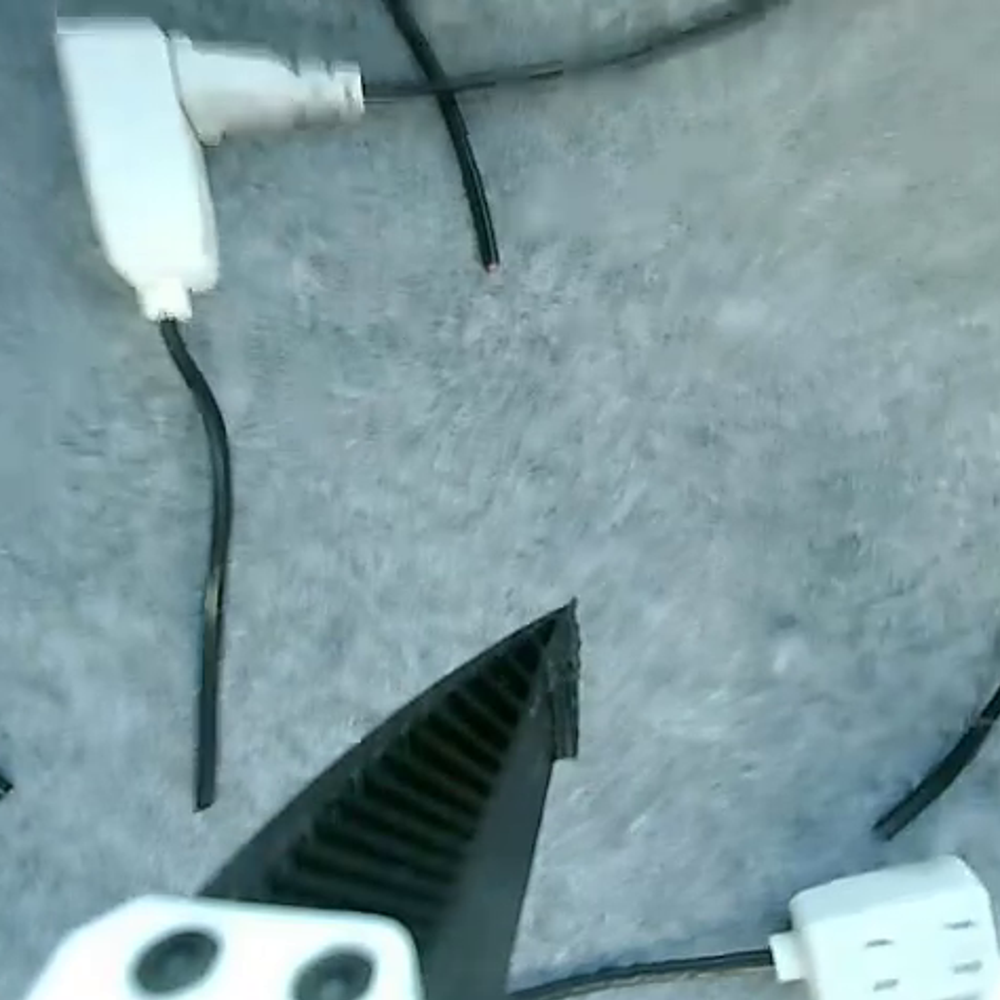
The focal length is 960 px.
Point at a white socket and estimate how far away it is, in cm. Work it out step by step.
Position in the image: (895, 927)
Edge pixels: (775, 964), (992, 919)
Size in pixels = sqrt((992 - 775)^2 + (964 - 919)^2) = 222 px
Real size: about 5.3 cm
Distance from the camera = focal length * real size / size in pixels = 960 * 5.3 / 222 = 22.9 cm
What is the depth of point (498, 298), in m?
0.25
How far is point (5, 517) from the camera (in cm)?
25.2
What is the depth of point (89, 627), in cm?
24.9
